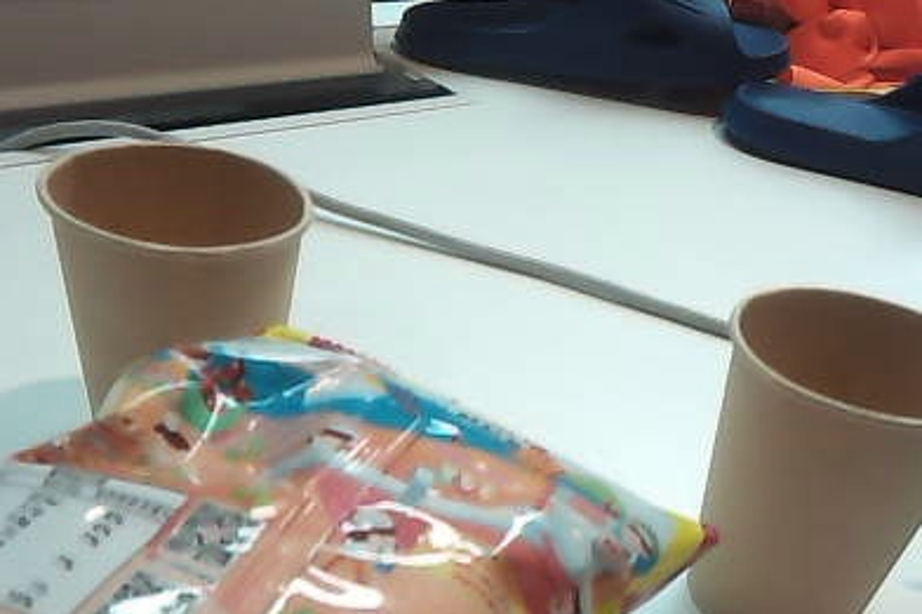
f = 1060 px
Question: 0.03m of clearance, enough for the paper cup at [829, 514]?
Answer: Nope

Question: What's the camera depth reading for the paper cup at [829, 514] in meters? Round it. Digits only.
Answer: 0.28

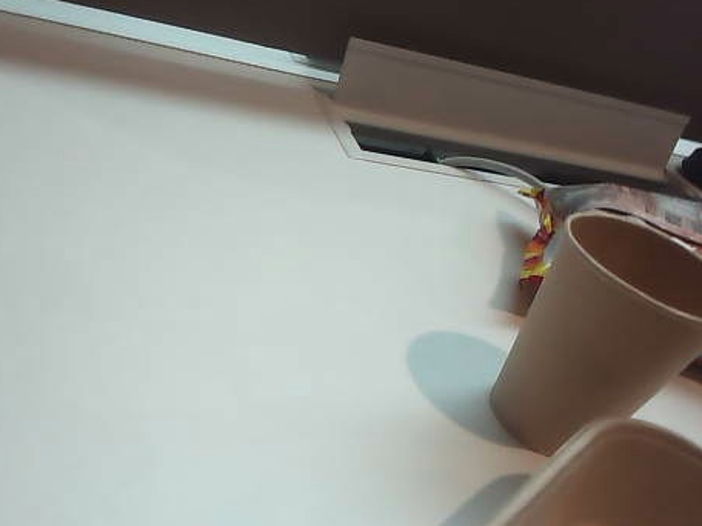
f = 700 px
Question: What's the camera depth reading for the paper cup in meters? Round it. Digits only.
Answer: 0.28

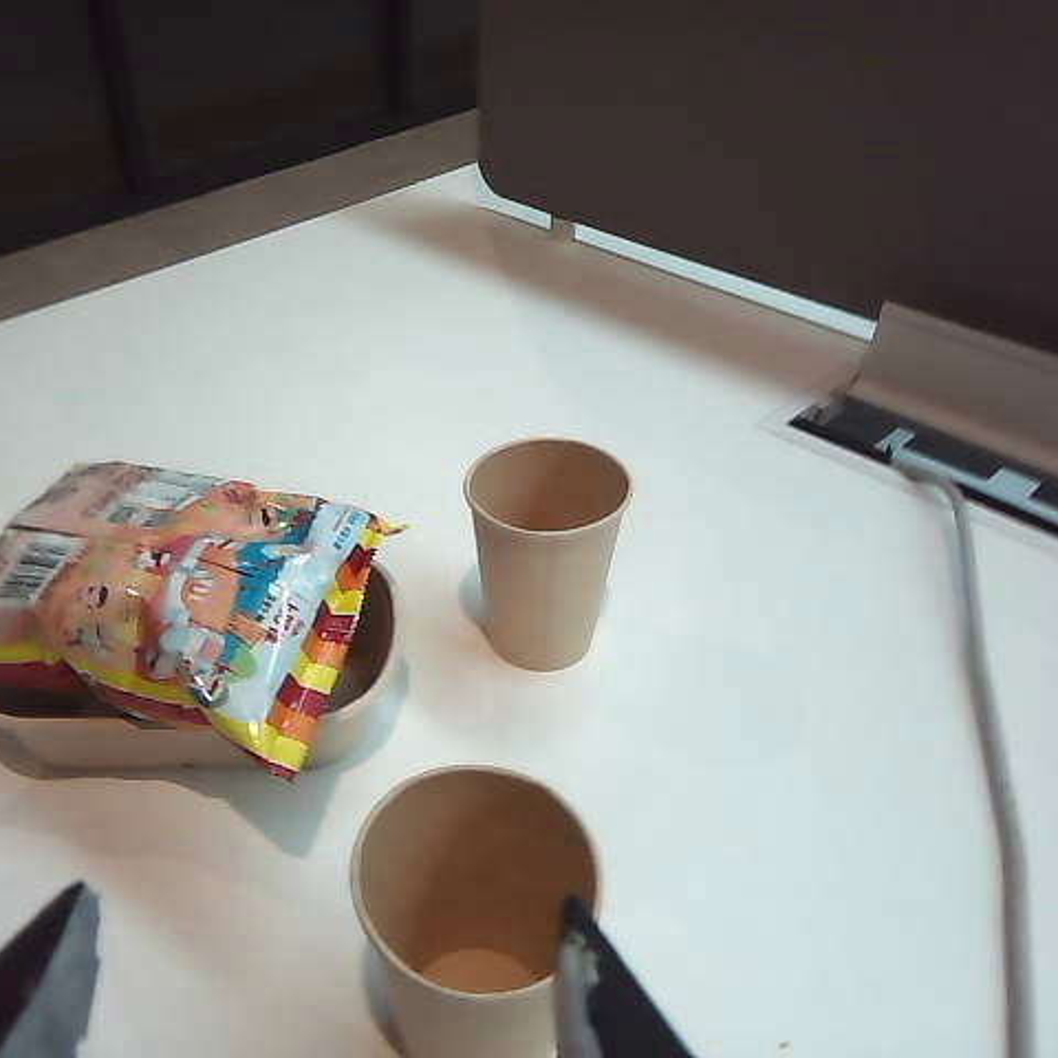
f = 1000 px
Question: What's the camera depth reading for the paper cup at [549, 497] in meters? Round it. Digits only.
Answer: 0.48

